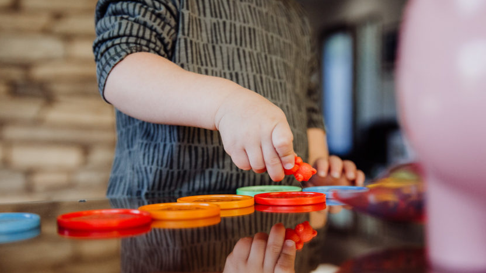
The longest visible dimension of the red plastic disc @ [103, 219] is 7.5 cm.
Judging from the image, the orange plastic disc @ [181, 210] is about 6.9 cm long.
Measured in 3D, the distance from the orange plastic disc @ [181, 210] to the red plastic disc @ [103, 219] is 6.5 cm.
